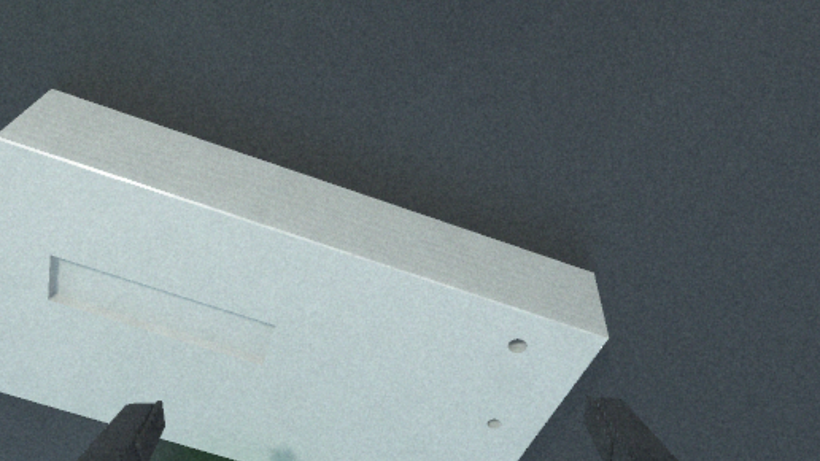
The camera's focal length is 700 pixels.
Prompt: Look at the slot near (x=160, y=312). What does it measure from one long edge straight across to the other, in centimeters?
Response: 1.8

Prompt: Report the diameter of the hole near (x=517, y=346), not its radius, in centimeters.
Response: 0.5

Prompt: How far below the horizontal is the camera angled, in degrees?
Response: 56

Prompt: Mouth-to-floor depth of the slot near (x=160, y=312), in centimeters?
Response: 0.3

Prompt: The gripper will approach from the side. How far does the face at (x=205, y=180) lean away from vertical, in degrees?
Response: 0

